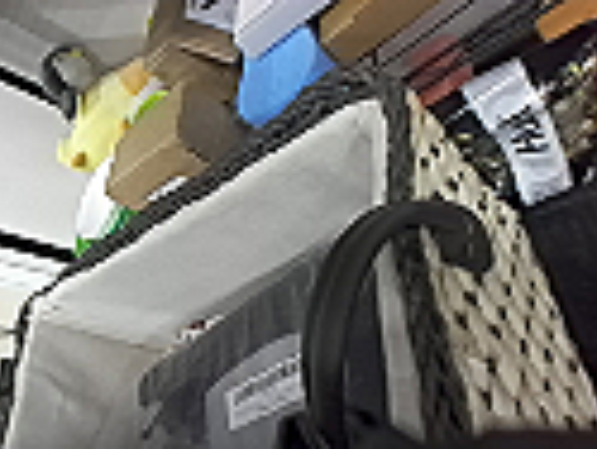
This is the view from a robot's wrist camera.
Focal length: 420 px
point (2, 88) depth estimate	67 centimetres.
depth reading for point (126, 50)	64 centimetres.
nearest to cam (point (308, 188)|point (31, 351))	Point (308, 188).
point (45, 374) depth	32 centimetres.
point (16, 97) z distance from camera	69 centimetres.
point (11, 131) camera distance	74 centimetres.
point (11, 131) to point (31, 351) straight line	60 centimetres.
